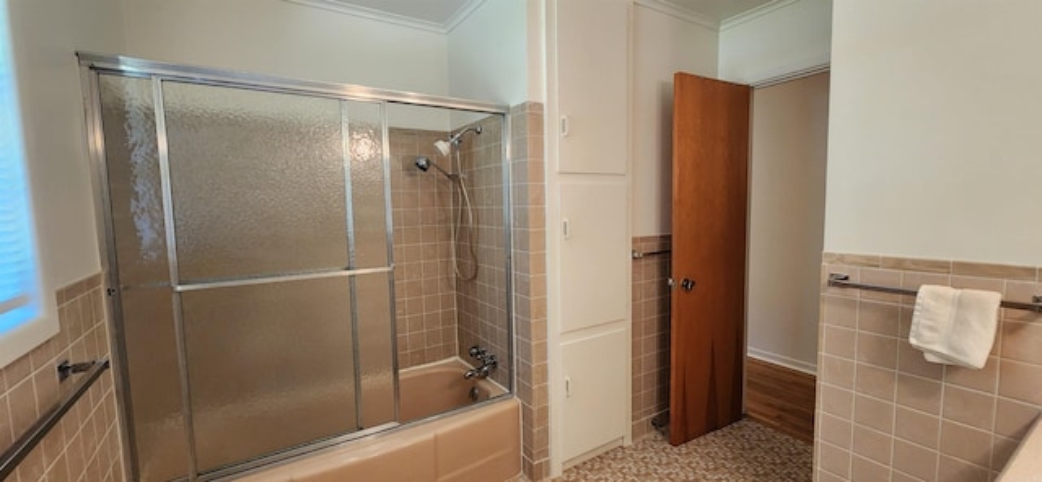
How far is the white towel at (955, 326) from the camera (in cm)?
119.0
